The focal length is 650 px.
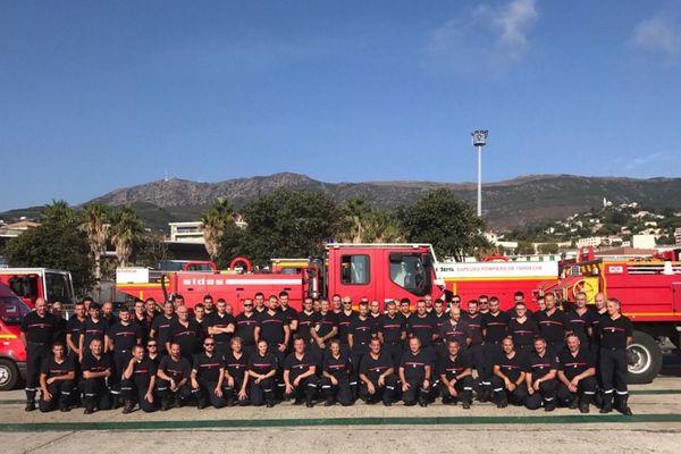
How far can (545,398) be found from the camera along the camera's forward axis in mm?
9438

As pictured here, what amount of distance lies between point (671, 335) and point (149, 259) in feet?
143

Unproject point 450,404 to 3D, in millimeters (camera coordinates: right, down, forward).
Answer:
(1678, 2721, 9883)

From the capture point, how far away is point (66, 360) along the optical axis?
32.6ft

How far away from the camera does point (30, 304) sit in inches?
656

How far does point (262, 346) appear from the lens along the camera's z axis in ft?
33.0

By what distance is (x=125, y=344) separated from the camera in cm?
1020

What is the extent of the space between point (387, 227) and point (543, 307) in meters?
35.1

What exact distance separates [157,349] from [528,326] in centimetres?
590

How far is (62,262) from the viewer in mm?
34406

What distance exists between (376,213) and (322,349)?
3746 cm

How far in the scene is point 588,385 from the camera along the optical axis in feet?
30.7

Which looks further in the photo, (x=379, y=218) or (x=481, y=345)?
(x=379, y=218)

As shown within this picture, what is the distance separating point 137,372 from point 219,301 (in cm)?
197

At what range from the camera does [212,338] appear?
10516 millimetres

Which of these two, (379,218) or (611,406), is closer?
(611,406)

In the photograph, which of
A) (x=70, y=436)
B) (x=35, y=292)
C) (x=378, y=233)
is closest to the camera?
(x=70, y=436)

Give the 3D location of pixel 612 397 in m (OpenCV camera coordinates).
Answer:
(3.94, 2.47, 9.34)

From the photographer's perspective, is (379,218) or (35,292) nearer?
(35,292)

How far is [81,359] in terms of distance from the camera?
9.98 meters

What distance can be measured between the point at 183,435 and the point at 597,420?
5516 mm

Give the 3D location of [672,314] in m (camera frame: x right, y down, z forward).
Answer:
(5.98, 1.58, 11.62)

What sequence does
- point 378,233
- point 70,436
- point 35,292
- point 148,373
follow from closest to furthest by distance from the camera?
point 70,436 → point 148,373 → point 35,292 → point 378,233
